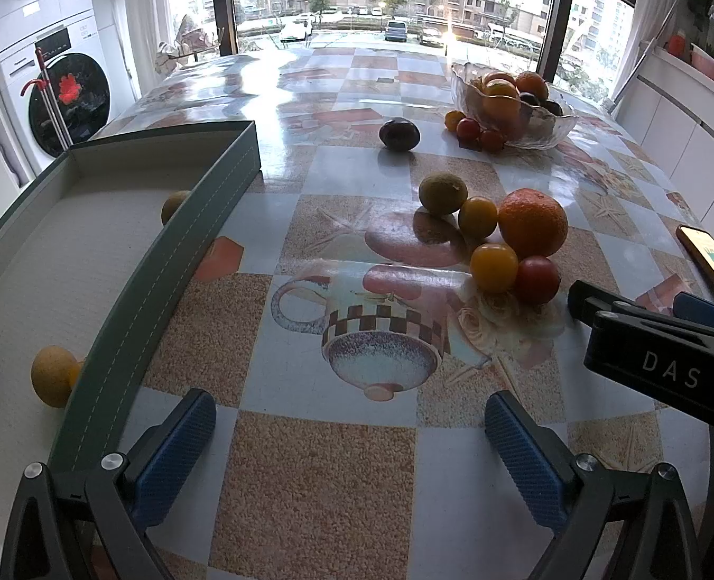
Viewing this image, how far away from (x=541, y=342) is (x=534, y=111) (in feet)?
0.621

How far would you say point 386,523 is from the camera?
87mm

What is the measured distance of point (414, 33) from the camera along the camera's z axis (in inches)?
83.92

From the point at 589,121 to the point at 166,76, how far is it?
176.6 centimetres

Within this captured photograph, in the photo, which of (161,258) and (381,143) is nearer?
(161,258)

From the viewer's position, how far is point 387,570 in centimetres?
7.6

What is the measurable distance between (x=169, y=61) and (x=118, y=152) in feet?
4.877

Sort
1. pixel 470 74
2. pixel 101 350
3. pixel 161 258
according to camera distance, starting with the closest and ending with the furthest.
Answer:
pixel 101 350
pixel 161 258
pixel 470 74

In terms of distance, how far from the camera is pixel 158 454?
2.60 inches

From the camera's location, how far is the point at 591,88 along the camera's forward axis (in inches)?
55.13

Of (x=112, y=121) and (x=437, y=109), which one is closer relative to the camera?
(x=437, y=109)

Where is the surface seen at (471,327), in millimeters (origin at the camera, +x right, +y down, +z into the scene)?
(49, 16, 133)

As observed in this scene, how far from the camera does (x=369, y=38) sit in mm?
2351

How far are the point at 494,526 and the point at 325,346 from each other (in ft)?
0.312

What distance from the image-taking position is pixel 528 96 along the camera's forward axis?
23.1 centimetres

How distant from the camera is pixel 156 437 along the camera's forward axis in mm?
72

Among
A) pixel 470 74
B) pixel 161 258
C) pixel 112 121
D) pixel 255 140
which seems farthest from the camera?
pixel 112 121

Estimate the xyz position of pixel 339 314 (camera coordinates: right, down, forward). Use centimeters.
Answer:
(-0.7, 1.0, 13.6)

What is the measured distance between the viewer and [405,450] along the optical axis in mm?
103

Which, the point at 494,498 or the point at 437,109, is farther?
the point at 437,109

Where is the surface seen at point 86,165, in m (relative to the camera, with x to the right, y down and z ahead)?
(-0.242, -0.115, 0.203)

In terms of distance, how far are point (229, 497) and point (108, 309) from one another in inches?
4.38

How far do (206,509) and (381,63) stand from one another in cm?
51.7
